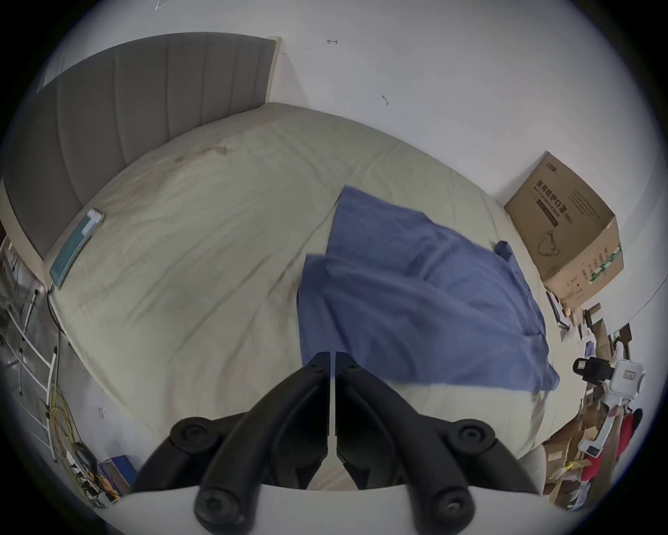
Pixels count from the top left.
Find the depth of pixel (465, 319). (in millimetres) roughly 277 millimetres
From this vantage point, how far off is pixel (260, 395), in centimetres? roughly 15.1 centimetres
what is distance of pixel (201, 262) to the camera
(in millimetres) roughly 208 millimetres
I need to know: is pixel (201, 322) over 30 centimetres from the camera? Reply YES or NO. NO
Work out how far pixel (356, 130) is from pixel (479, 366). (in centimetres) roughly 86.9 centimetres
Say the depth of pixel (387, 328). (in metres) roughly 0.226 metres
